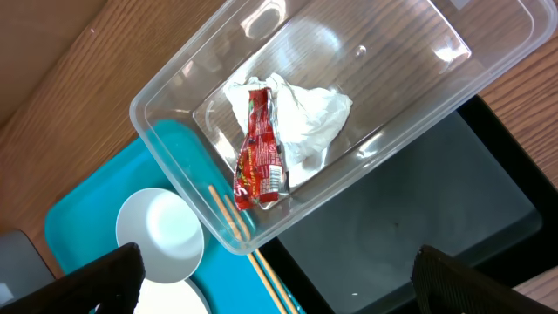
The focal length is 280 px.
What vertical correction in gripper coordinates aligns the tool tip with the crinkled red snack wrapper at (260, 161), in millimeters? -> The gripper should go 67 mm down.
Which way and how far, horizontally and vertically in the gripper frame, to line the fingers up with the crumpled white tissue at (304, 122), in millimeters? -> Shift 29 mm to the right and 25 mm down.
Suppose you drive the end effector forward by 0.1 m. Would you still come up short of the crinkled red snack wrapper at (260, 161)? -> yes
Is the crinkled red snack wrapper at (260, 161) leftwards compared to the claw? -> yes
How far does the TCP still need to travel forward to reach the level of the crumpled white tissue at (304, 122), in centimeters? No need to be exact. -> 23 cm forward.
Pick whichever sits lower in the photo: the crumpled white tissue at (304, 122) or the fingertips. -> The fingertips are lower in the photo.
